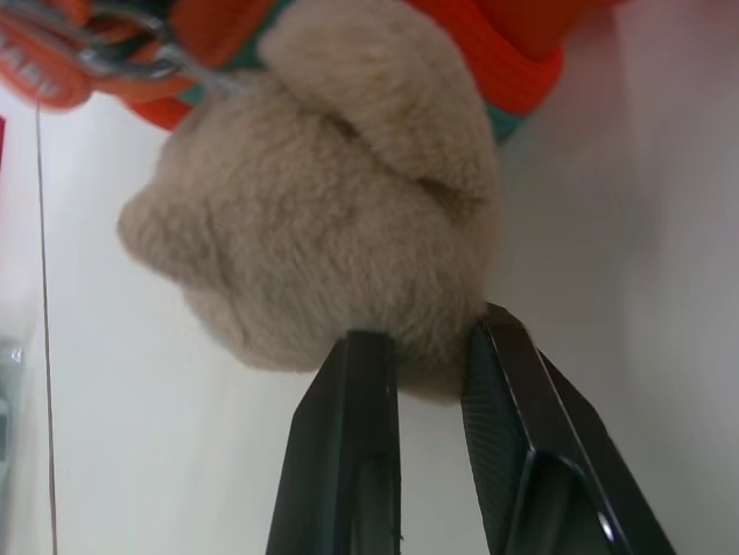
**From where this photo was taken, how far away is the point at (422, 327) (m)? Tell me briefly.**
The point at (422, 327) sits about 0.078 metres away.

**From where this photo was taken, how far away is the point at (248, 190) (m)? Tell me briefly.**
The point at (248, 190) sits about 0.075 metres away.

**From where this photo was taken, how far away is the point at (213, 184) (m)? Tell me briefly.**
The point at (213, 184) sits about 0.076 metres away.

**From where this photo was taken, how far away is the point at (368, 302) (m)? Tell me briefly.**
The point at (368, 302) sits about 0.077 metres away.

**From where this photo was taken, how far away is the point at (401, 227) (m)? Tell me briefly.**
The point at (401, 227) sits about 0.076 metres away.

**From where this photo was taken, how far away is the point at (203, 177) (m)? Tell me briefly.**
The point at (203, 177) sits about 0.077 metres away.

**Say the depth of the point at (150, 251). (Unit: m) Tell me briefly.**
Roughly 0.077 metres.

